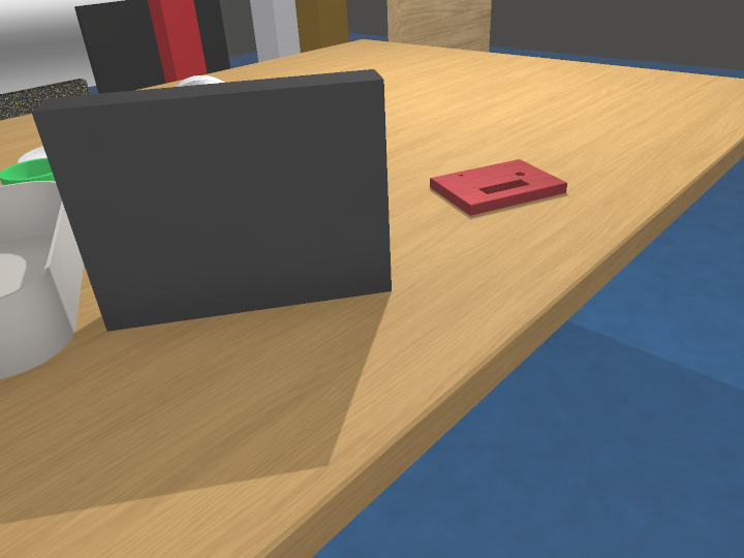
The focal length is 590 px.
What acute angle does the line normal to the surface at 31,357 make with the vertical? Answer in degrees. 90
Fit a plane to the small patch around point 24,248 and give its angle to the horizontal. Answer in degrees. 0
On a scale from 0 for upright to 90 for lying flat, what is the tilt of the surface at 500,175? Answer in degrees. 90
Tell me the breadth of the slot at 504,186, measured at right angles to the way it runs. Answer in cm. 1.5
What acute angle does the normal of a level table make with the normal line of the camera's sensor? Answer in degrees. 59
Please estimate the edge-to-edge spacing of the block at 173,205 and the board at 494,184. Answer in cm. 11.7
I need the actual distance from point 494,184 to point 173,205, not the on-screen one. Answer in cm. 30.2
